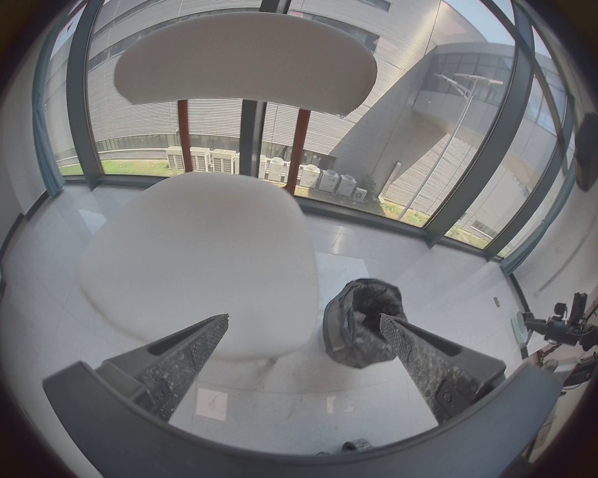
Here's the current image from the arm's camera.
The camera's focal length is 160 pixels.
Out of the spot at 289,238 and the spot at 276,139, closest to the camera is the spot at 289,238.
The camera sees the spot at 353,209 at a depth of 110.5 cm.
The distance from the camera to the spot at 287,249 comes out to 24.4 cm.
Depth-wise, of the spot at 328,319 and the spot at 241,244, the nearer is the spot at 241,244.
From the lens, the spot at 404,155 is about 81.6 cm away.
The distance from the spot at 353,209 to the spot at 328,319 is 88.3 cm.
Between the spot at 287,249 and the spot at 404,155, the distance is 102.2 cm.
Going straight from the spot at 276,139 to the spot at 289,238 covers 77.0 cm.
